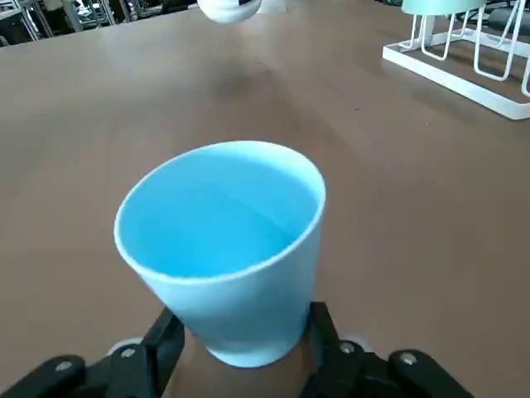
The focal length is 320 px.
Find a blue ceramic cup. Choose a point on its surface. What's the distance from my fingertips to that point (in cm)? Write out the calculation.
Where the fingertips would meet: at (248, 312), depth ≈ 15.6 cm
Blue ceramic cup: at (218, 228), depth ≈ 15.5 cm
Forward = object depth - fingertip depth = 15.5 - 15.6 = -0.1 cm
Right of the fingertips ≈ -1.5 cm
Down from the fingertips ≈ -4.1 cm
Straight-line distance = √(forward² + right² + down²) = √((-0.1)² + (-1.5)² + (-4.1)²) = 4.4 cm
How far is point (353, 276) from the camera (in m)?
0.182
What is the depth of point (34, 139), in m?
0.395
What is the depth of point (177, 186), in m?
0.134
